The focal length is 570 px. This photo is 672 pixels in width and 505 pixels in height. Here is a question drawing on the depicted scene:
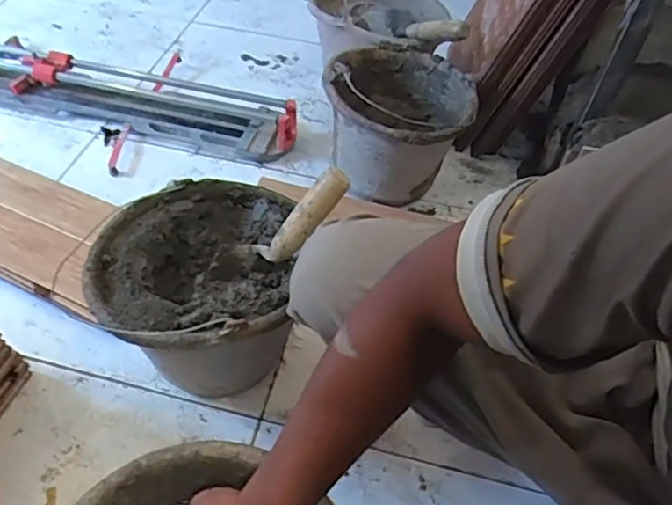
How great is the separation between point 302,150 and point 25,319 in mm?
609

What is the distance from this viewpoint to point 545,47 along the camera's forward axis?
105.3 centimetres

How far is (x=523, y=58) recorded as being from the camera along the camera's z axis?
3.520 ft

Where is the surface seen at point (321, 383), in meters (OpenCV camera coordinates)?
(-0.011, 0.098, 0.428)

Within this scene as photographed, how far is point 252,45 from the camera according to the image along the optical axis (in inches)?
55.90

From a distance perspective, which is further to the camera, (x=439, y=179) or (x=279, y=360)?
(x=439, y=179)

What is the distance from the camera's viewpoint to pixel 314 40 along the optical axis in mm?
1426

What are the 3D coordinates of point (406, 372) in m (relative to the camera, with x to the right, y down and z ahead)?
(0.052, 0.089, 0.424)

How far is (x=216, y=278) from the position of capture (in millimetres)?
708

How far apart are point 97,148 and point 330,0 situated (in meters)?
0.575

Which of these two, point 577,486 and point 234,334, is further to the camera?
point 234,334

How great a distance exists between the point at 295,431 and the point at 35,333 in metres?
0.553

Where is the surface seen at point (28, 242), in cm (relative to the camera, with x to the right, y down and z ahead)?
(-48.3, -1.6, 87.1)

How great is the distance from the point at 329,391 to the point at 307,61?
1107 millimetres

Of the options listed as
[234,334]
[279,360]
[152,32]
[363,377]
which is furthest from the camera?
[152,32]

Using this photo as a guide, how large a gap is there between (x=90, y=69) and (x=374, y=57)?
23.58 inches

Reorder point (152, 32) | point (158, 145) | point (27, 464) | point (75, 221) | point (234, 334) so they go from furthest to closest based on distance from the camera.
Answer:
point (152, 32), point (158, 145), point (75, 221), point (27, 464), point (234, 334)

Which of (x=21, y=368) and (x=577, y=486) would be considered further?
(x=21, y=368)

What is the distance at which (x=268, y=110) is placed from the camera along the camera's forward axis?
3.728ft

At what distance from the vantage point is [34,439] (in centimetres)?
71.3

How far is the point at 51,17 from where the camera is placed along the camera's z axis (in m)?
1.416

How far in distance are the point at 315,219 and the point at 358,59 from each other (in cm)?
56.9

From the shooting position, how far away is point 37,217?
2.980 feet
